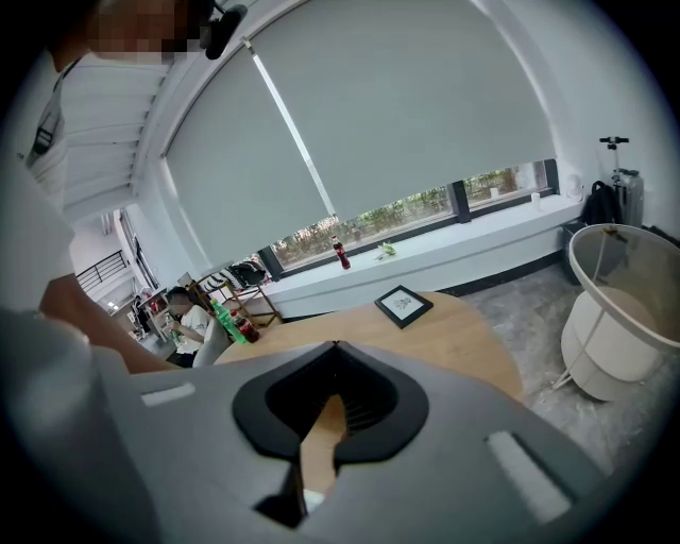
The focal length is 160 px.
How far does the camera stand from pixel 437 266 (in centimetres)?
85.8

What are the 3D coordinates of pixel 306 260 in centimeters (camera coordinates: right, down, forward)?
(-32.4, -6.4, 152.6)

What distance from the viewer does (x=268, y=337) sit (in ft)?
2.040

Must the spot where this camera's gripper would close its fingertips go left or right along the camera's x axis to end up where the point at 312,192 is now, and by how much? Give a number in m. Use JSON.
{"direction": "left", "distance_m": 0.183}

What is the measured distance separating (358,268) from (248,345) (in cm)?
75.4

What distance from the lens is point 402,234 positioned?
3.630ft

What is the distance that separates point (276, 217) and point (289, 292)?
2.026 feet

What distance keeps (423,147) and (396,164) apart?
0.628 ft

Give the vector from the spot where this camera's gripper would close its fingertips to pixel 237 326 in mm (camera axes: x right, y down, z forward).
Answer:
(-426, 197, 483)

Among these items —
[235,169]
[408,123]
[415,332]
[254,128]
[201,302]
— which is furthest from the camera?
[201,302]

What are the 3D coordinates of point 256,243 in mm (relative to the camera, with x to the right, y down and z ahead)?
(-774, -219, 1384)

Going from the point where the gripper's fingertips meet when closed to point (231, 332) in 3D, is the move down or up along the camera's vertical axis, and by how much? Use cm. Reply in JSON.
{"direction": "down", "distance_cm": 23.8}

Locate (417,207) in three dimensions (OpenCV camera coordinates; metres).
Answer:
(0.571, -0.445, 1.090)

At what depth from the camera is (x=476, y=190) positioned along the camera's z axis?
0.898m

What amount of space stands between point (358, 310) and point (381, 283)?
50.9cm

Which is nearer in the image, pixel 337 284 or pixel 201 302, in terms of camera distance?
pixel 337 284

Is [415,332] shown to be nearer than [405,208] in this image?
Yes

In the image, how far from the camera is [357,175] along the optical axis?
93.1cm

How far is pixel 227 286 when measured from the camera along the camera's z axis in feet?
3.504

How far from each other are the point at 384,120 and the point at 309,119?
475 millimetres

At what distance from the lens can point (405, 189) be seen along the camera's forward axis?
89.5 centimetres

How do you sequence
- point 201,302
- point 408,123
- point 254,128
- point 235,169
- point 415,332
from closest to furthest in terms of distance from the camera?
point 415,332 → point 408,123 → point 254,128 → point 235,169 → point 201,302

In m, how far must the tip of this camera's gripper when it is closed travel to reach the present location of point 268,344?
0.599

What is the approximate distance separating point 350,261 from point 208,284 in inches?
44.67

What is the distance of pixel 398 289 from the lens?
1.740 feet

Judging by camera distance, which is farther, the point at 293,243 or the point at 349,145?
the point at 293,243

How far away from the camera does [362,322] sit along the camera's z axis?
0.483m
